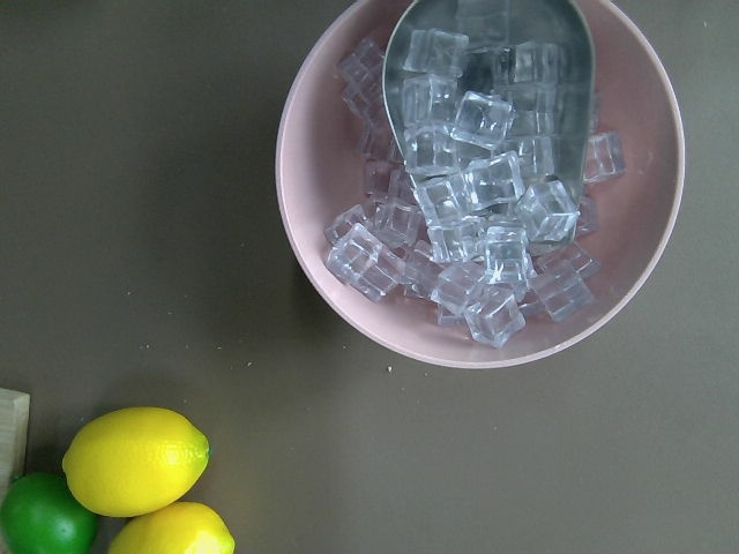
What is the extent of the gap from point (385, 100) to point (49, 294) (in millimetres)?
280

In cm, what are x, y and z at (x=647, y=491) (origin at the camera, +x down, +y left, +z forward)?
(15.3, -19.5, 37.6)

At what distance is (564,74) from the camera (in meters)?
0.259

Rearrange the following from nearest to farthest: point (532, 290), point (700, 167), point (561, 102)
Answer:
1. point (561, 102)
2. point (532, 290)
3. point (700, 167)

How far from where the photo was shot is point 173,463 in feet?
1.105

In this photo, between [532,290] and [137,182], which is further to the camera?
[137,182]

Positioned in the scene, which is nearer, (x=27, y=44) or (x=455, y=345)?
(x=455, y=345)

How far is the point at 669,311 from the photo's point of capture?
0.363m

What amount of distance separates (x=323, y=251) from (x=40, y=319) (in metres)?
0.229

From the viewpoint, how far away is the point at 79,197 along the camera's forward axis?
37.2 centimetres

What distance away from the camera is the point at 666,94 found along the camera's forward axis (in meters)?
0.261

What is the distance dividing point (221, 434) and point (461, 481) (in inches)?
6.91

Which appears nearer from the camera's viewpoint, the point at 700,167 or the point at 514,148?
the point at 514,148

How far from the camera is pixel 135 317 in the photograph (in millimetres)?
379

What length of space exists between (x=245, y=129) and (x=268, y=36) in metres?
0.063

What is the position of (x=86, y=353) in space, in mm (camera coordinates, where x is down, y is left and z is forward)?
(56, 204, 383)

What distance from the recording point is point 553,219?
27.1 cm

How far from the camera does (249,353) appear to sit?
0.378m

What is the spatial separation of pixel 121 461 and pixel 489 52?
31.4cm

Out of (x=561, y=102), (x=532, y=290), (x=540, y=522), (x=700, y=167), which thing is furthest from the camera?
(x=540, y=522)

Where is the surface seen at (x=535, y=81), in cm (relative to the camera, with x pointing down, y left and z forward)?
(-9.6, -8.1, 26.4)

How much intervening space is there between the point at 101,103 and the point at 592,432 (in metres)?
0.410

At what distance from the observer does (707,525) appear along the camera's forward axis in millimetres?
377
